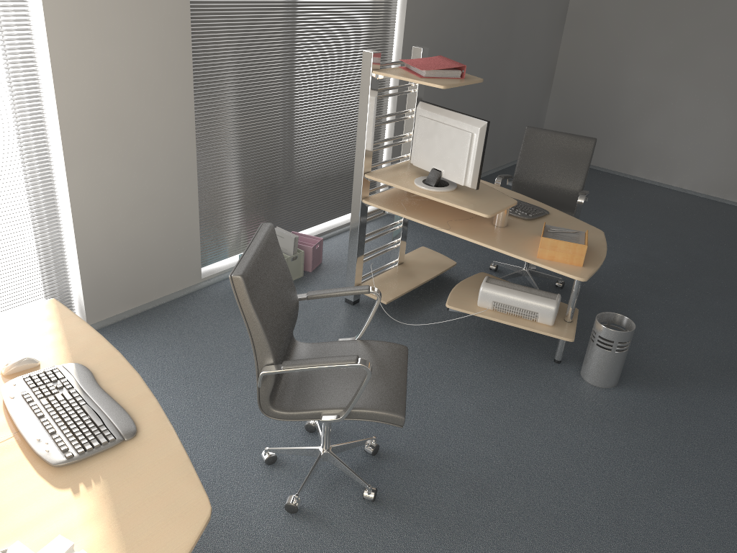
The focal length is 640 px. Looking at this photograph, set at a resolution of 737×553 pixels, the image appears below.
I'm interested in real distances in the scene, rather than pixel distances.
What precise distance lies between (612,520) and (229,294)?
101 inches

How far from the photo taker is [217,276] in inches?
168

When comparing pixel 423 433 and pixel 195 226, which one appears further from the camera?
pixel 195 226

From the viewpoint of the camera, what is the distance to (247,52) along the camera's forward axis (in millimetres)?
3929

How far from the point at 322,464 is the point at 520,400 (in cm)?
115

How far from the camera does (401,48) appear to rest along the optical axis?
5.02 m

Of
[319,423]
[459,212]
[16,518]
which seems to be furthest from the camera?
[459,212]

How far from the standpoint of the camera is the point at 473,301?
3.72m

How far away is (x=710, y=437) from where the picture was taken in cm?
323

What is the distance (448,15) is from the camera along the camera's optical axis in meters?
5.35

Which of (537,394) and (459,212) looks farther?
(459,212)

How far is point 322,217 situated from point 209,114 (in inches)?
57.0

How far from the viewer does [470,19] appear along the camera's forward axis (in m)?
5.64

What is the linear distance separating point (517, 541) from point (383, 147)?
230 cm

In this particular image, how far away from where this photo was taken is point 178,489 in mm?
1698

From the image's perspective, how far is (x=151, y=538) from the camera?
1.55 metres

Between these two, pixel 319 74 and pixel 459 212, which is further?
pixel 319 74

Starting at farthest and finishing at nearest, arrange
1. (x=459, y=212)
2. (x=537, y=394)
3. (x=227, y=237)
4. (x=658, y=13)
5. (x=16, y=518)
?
(x=658, y=13) > (x=227, y=237) > (x=459, y=212) > (x=537, y=394) > (x=16, y=518)

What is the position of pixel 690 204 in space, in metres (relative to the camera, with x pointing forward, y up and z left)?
(6.55, 0.74, -3.31)

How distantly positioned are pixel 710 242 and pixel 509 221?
9.76ft

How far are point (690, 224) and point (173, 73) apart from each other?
4.87m

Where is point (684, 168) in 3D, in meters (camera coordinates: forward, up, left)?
(6.87, 1.17, -3.40)

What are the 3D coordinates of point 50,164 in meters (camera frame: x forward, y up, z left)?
(3.20, 0.56, 1.60)
